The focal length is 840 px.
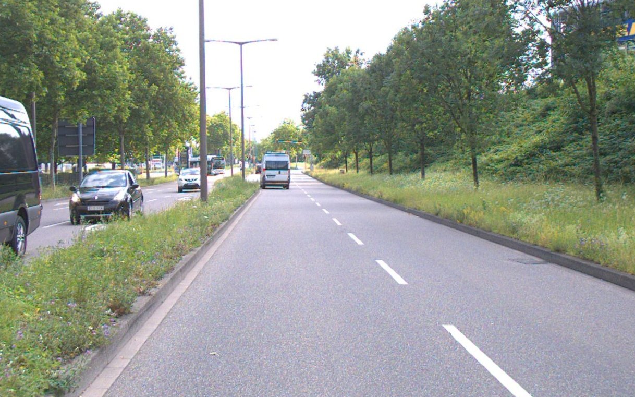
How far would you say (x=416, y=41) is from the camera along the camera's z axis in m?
38.3

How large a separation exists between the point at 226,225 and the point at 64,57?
856 inches

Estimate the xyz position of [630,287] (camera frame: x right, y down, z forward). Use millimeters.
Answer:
(4144, 1122, 11295)

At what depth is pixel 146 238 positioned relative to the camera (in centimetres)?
1284

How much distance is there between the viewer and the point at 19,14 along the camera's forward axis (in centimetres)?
3624

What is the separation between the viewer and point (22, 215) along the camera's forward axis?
13.5 m

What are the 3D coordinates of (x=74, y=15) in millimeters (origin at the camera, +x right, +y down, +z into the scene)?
(-11903, -8528, 40732)

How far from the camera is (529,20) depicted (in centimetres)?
2308

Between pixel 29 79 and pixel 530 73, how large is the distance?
23092mm

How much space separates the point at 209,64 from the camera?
2692cm

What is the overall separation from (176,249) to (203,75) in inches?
560

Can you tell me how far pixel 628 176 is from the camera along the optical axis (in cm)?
2895

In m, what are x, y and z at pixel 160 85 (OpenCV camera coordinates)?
(-14.27, -9.76, 75.74)

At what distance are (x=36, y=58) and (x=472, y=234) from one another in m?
25.6

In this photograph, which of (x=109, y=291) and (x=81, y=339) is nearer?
(x=81, y=339)

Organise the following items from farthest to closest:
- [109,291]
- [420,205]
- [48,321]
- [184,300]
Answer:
[420,205] > [184,300] > [109,291] > [48,321]

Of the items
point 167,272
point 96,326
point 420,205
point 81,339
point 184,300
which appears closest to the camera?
point 81,339

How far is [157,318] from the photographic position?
8.67m

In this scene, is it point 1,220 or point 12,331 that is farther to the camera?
point 1,220

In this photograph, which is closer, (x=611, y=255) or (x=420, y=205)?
(x=611, y=255)

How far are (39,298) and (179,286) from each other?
10.7ft

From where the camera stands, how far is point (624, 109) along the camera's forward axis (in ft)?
112

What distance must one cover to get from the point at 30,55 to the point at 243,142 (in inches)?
931
